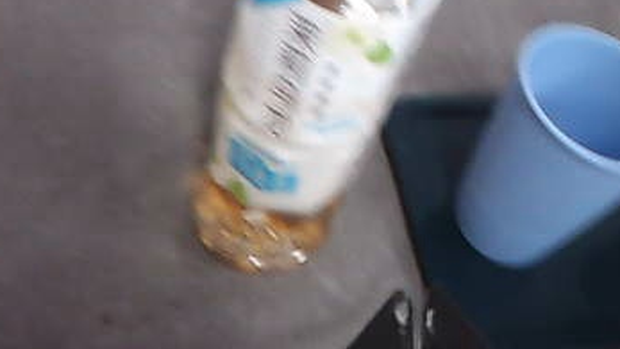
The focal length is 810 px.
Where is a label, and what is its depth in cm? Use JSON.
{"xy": [310, 74], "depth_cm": 26.7}
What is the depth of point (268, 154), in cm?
30.3
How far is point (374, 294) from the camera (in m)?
0.385
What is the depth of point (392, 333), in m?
0.105
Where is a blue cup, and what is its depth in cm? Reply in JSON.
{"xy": [588, 124], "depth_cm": 40.8}
